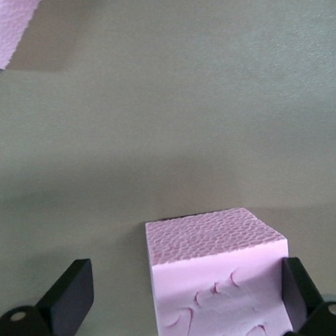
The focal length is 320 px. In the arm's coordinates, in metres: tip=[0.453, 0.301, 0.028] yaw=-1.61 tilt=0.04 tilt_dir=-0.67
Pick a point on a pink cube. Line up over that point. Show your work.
Pink cube: pixel (218, 279)
Going straight down, the gripper lands at: (186, 263)
Offset right in the image ≈ 0.015 m
Offset up in the image ≈ 0.004 m
Image right, in the arm's axes = (cos(yaw), sin(yaw)) = (cos(-1.61), sin(-1.61)) = (-0.039, -0.999)
Image up, in the arm's axes = (-sin(yaw), cos(yaw)) = (0.999, -0.039)
Move = offset right × image right + offset up × image up = 0.015 × (-0.039, -0.999) + 0.004 × (0.999, -0.039) = (0.003, -0.015) m
Goal = tip + move = (0.453, 0.301) + (0.003, -0.015) = (0.456, 0.286) m
Length of the move = √(0.003² + (-0.015)²) = 0.015 m
Lined up to begin with (within 0.02 m)? 0.015 < 0.02, so yes
